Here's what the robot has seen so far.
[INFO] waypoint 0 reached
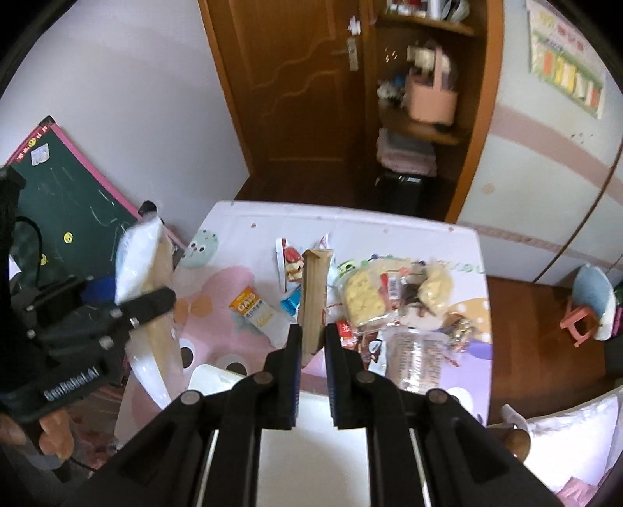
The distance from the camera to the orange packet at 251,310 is 0.392 meters.
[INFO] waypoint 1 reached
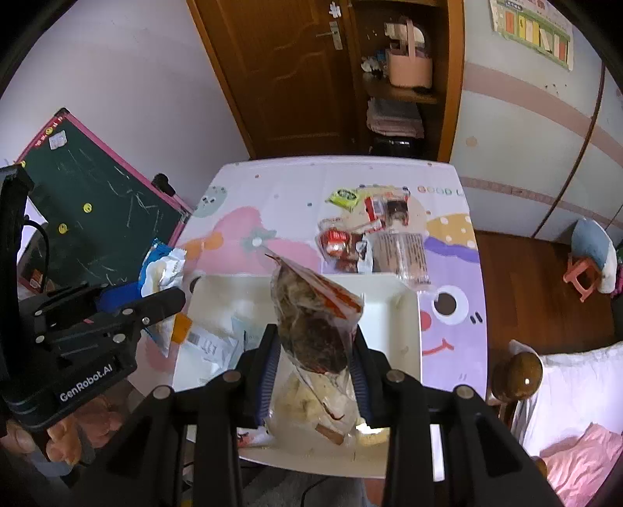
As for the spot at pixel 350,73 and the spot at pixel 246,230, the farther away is the spot at pixel 350,73.
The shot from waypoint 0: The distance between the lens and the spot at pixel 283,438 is 0.283 meters.
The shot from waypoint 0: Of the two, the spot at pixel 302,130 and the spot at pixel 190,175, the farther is the spot at pixel 302,130.
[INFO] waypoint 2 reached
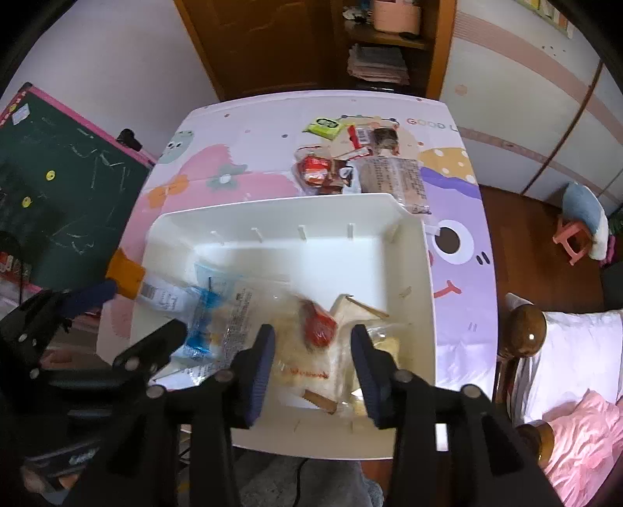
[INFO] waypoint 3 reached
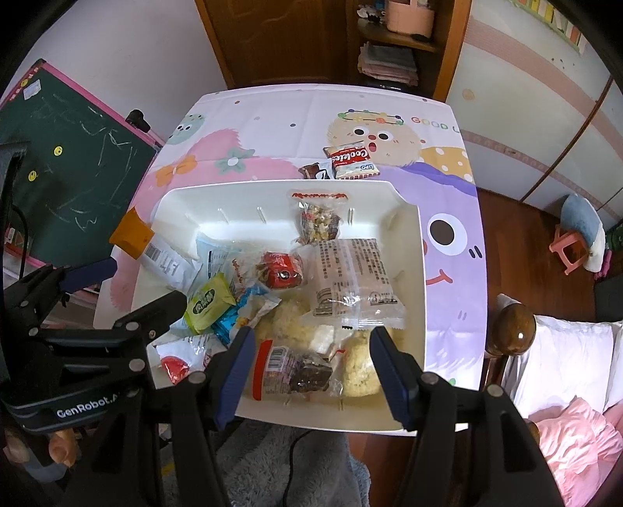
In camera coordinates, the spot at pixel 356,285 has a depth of 0.217 meters.
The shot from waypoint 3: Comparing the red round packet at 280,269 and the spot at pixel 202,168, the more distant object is the spot at pixel 202,168.
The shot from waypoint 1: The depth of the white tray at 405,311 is 0.311 meters.
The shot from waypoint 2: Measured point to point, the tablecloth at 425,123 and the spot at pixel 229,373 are 0.504 meters apart.
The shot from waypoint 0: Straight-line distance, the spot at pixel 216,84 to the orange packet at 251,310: 1.430 meters.
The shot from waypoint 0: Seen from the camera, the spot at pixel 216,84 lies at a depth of 1.036 meters.
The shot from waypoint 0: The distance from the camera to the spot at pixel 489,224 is 0.812 meters.
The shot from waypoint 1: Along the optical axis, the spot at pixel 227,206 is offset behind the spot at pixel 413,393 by 0.484 meters.
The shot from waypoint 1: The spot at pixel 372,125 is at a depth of 0.991 meters.
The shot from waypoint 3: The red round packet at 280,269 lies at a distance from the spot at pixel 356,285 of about 0.084 meters.
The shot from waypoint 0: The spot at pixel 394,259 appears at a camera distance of 0.437 meters.
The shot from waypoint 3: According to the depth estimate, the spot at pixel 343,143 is 0.373 meters from the camera.
